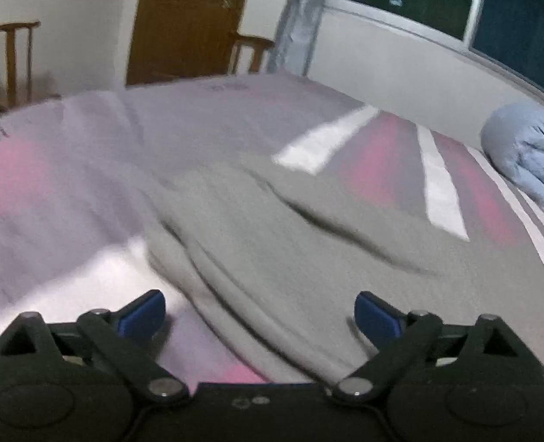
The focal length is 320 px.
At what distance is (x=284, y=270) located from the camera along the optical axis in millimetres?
182

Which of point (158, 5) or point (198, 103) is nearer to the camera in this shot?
point (198, 103)

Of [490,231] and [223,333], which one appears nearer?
[223,333]

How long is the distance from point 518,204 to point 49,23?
230.6 cm

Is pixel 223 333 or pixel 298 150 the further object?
pixel 298 150

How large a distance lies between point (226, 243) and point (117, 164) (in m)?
0.164

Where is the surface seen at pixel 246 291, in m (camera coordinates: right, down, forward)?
(-0.013, 0.036, 0.164)

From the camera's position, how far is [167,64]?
1854 mm

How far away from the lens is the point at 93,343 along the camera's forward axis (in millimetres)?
72

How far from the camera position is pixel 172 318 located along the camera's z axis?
15.9cm

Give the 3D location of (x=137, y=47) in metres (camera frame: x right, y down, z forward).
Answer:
(-0.934, -1.218, 1.873)

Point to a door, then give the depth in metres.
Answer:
[191, 3], 1.626 metres

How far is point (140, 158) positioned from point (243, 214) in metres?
0.161

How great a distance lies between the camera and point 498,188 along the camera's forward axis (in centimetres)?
60.2

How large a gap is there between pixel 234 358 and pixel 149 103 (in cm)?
43.6

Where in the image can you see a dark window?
[529,11]

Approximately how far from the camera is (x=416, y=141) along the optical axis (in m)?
0.753

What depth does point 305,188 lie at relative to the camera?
0.238 metres

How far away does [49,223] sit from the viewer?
0.601 feet
